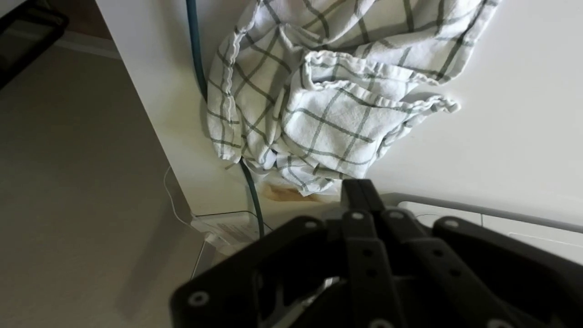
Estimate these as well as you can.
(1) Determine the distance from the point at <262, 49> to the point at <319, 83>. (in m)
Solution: I get 0.072 m.
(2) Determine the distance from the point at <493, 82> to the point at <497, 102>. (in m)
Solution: I get 0.023 m.
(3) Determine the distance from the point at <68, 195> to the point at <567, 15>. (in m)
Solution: I get 1.189 m.
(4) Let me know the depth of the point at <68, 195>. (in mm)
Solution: 1014 mm from the camera.
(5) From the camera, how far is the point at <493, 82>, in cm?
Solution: Its depth is about 29.6 cm.
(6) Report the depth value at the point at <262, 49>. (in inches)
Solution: Looks like 12.5 in.
